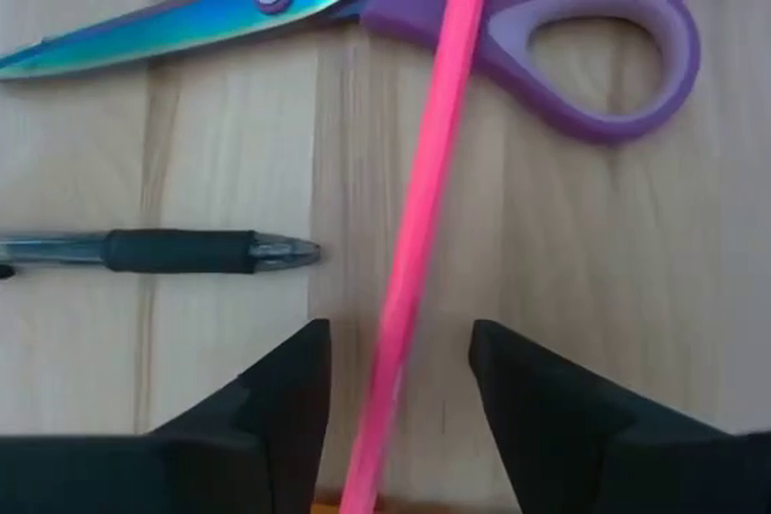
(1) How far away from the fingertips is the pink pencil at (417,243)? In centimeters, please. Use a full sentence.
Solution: The pink pencil at (417,243) lies roughly 2.5 cm from the fingertips.
